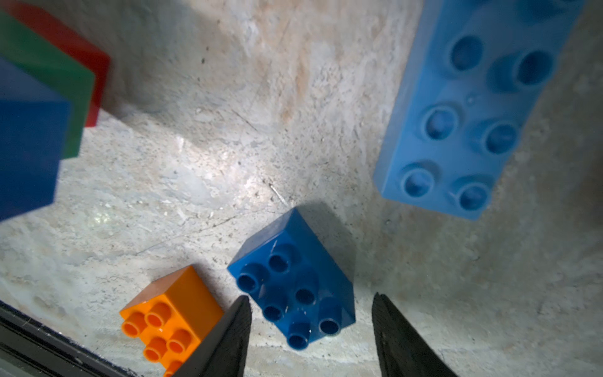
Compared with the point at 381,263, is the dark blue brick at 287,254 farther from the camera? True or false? false
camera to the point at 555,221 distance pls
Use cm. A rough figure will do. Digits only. 8
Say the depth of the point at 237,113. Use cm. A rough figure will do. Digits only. 9
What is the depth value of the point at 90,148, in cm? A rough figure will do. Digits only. 10
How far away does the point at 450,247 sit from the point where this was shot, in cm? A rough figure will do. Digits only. 9
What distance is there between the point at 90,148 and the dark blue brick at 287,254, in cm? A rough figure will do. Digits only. 10
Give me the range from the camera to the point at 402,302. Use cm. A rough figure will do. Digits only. 11
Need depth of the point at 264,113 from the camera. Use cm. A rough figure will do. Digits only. 9
